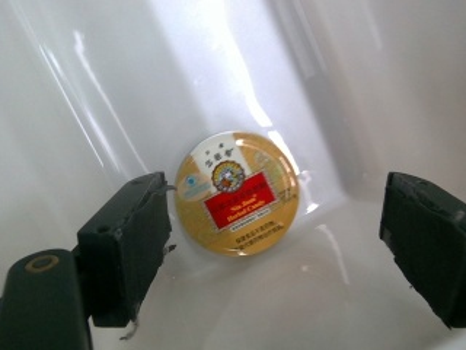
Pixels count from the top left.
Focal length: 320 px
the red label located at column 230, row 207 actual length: 35 mm
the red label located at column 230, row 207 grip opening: 15 mm
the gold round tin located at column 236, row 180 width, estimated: 67 mm
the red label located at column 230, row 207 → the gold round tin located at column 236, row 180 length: 16 mm
